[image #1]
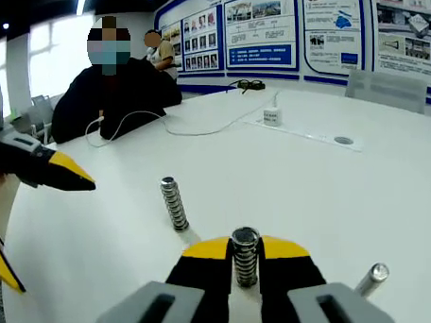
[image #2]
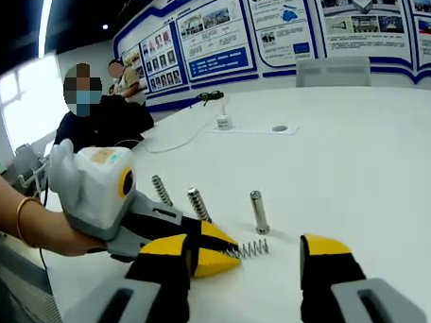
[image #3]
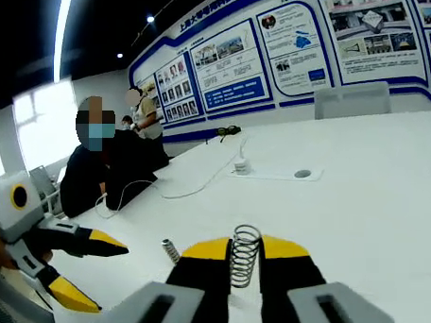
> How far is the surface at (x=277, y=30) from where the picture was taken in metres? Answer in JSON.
{"value_m": 1.78}
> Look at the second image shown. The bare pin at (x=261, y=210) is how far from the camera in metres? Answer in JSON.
{"value_m": 0.21}
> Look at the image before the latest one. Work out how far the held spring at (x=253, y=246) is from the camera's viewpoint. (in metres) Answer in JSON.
{"value_m": 0.21}
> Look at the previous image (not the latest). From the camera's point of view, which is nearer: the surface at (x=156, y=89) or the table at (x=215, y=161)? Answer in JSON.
{"value": "table at (x=215, y=161)"}
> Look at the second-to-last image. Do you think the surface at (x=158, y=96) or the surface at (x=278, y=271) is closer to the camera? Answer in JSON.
{"value": "surface at (x=278, y=271)"}
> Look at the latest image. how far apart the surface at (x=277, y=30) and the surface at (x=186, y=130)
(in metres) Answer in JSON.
{"value_m": 2.37}
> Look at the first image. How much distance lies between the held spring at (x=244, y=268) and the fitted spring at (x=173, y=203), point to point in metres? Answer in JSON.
{"value_m": 0.09}
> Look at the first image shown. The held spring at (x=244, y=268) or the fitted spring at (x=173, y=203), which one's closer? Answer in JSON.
{"value": "held spring"}
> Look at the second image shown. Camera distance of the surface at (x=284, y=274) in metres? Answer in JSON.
{"value_m": 0.16}
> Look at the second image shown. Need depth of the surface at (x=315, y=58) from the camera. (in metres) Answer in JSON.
{"value_m": 1.68}
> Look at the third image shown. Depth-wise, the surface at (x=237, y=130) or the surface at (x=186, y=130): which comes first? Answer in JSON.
{"value": "surface at (x=237, y=130)"}
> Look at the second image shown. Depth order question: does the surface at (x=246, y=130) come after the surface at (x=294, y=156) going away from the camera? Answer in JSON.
{"value": true}
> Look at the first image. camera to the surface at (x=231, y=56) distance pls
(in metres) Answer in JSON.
{"value_m": 2.58}
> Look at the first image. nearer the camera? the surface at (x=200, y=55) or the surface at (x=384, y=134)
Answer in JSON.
{"value": "surface at (x=384, y=134)"}
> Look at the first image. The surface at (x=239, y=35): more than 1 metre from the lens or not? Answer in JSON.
{"value": true}
